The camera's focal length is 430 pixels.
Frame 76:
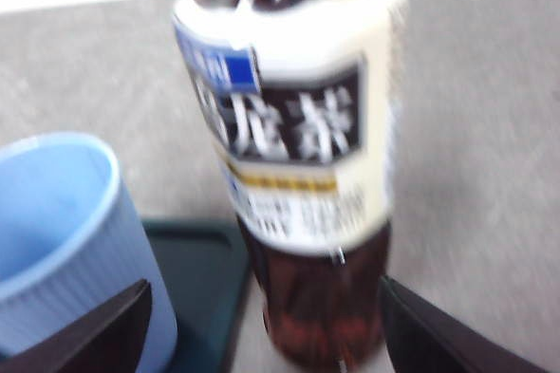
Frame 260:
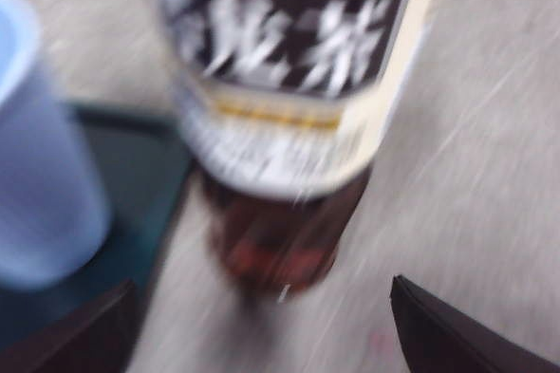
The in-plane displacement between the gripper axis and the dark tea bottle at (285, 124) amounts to 0.00 m to the right and 0.05 m up.
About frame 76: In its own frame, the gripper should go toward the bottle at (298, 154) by 0.01 m to the right and 0.04 m up.
